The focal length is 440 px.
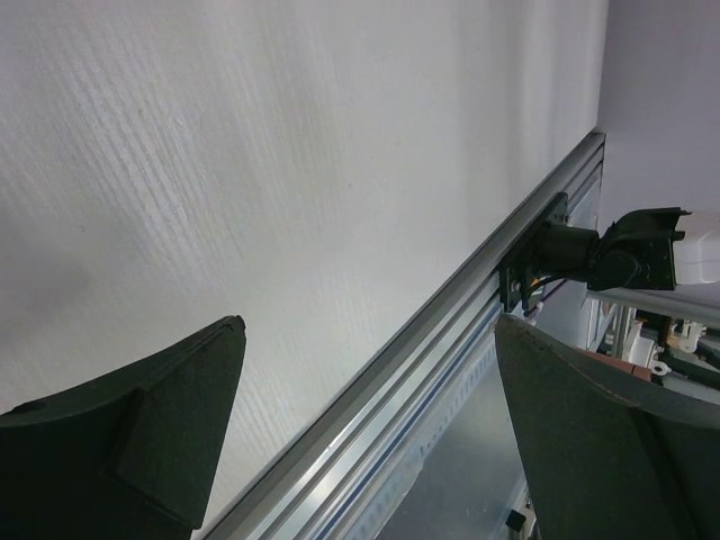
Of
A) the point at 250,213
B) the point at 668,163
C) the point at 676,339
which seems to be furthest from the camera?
the point at 676,339

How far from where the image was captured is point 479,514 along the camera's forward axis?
1.982 ft

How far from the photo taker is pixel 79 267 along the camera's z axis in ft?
0.503

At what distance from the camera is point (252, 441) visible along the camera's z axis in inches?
9.41

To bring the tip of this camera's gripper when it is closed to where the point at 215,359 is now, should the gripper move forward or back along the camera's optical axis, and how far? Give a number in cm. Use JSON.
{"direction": "back", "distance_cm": 2.7}

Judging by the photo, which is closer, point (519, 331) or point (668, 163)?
point (519, 331)

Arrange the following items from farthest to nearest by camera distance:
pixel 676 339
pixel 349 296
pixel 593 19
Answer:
1. pixel 676 339
2. pixel 593 19
3. pixel 349 296

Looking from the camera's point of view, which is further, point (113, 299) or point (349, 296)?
point (349, 296)

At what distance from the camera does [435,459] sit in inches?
17.29

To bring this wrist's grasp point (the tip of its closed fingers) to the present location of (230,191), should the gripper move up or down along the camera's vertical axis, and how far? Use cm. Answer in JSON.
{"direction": "up", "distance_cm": 5.4}

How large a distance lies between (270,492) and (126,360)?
0.133 m

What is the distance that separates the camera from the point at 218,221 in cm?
19.4

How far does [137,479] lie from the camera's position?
8.3 centimetres

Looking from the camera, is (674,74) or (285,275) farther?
(674,74)

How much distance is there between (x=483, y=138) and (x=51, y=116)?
0.320 metres

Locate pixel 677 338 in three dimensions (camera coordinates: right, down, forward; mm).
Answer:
(906, 196, 1262)

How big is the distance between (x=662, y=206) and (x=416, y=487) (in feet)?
2.021

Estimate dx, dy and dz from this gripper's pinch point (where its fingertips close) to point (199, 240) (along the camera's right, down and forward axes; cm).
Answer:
(-7.2, -3.2, 3.9)

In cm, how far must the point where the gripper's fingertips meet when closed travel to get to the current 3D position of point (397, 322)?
18.6

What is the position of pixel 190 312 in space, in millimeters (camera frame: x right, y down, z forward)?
(-77, 18, 192)

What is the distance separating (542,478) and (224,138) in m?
0.170

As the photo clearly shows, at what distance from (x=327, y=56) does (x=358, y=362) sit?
191 millimetres

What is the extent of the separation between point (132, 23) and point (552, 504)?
7.65 inches

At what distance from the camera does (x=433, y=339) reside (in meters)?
0.385

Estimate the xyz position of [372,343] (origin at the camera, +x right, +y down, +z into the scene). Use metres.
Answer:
(0.005, 0.052, 0.312)

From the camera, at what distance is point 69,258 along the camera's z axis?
5.91 inches

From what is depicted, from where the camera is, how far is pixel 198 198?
184mm
